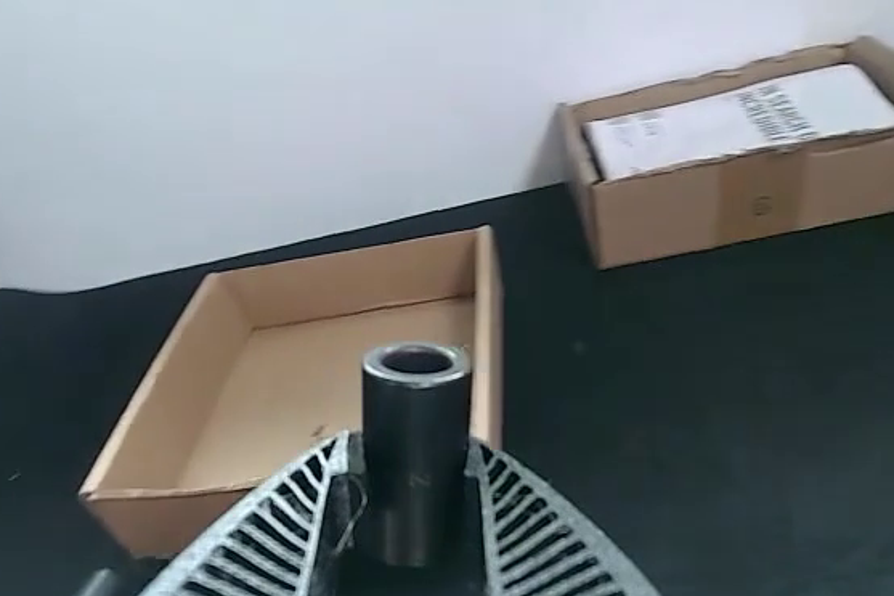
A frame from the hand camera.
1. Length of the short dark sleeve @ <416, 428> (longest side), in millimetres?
40 mm
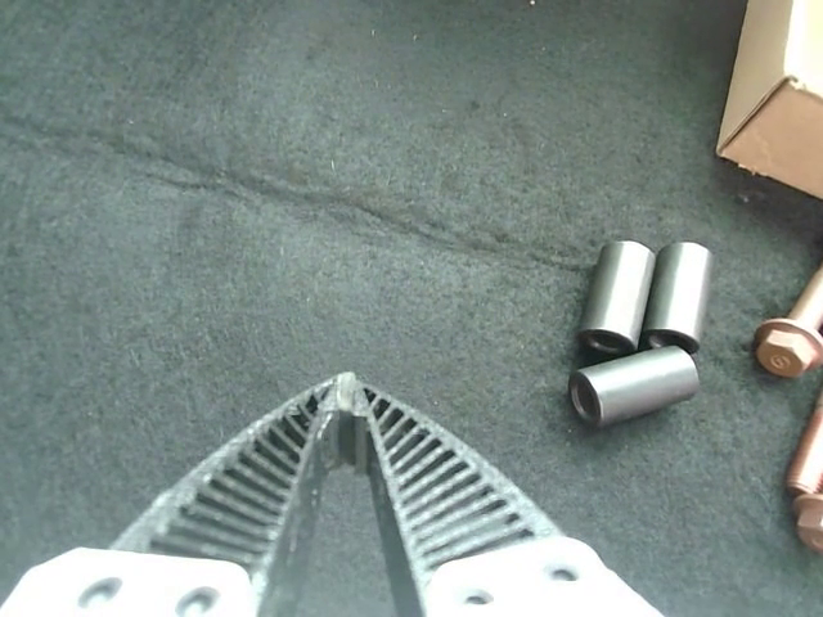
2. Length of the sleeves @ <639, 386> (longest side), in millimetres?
38 mm
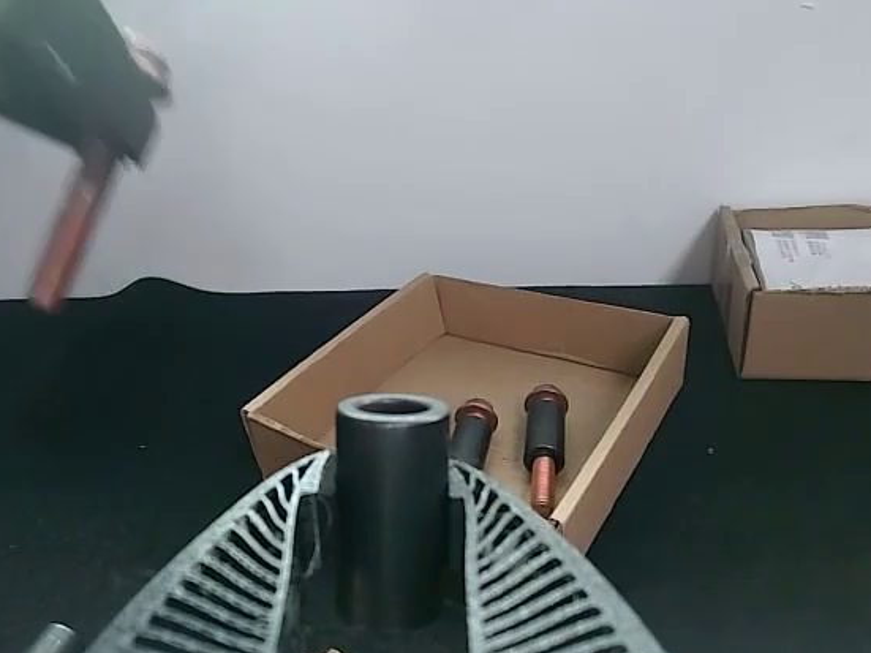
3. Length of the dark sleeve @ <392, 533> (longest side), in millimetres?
40 mm
